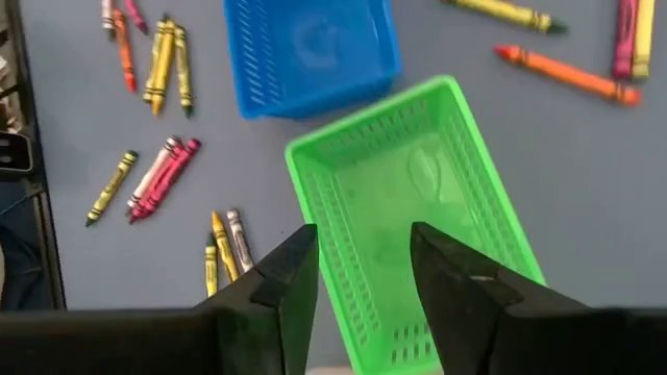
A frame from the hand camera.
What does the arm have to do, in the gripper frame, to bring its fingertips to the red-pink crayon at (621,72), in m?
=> 0.170m right / 0.049m up / 0.126m forward.
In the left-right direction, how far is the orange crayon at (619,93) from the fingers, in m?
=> 0.168m right.
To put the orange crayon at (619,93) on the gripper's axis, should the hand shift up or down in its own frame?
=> Up.
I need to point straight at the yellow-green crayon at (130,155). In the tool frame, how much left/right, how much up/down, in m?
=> 0.205m left / 0.030m down.
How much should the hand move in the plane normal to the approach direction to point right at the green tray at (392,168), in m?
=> 0.034m right / 0.020m down.
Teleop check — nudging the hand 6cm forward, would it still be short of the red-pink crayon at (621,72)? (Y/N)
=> Y.
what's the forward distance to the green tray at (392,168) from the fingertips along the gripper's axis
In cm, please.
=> 14.7cm.
